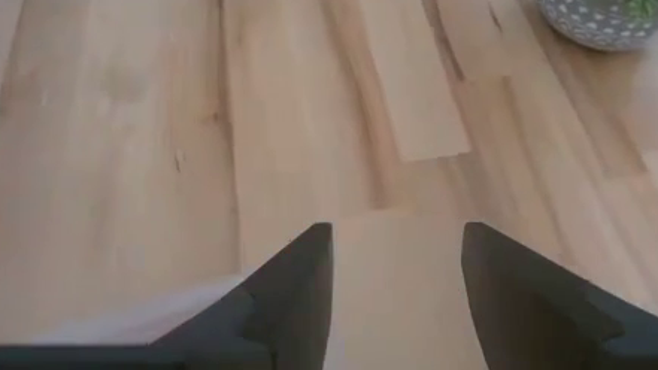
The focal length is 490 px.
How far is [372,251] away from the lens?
24.7cm

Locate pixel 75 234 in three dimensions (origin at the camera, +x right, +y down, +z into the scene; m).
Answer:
(-0.129, 0.025, 0.257)

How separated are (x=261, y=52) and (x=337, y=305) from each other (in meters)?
0.169

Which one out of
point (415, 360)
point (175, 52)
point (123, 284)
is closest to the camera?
point (415, 360)

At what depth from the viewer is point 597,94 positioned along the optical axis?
0.289 meters

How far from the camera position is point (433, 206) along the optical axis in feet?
0.844

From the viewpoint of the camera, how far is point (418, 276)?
240 millimetres

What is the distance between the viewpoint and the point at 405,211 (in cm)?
25.7

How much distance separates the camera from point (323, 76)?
0.301 metres

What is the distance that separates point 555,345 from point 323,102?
0.786 feet

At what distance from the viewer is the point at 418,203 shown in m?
0.259

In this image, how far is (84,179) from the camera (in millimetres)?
273

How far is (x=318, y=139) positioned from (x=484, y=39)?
5.30 inches

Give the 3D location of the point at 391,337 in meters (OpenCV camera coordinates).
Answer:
(0.030, 0.071, 0.227)

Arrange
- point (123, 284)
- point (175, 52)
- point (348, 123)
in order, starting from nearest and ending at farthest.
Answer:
point (123, 284), point (348, 123), point (175, 52)

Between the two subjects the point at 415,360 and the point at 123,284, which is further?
the point at 123,284

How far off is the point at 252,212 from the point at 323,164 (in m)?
0.046

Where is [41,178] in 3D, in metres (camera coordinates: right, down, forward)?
(-0.157, -0.004, 0.274)

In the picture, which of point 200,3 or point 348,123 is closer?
point 348,123

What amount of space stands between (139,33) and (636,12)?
299 millimetres

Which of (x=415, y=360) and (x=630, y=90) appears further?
(x=630, y=90)

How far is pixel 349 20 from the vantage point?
0.324 m

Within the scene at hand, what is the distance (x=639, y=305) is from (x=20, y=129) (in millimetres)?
348
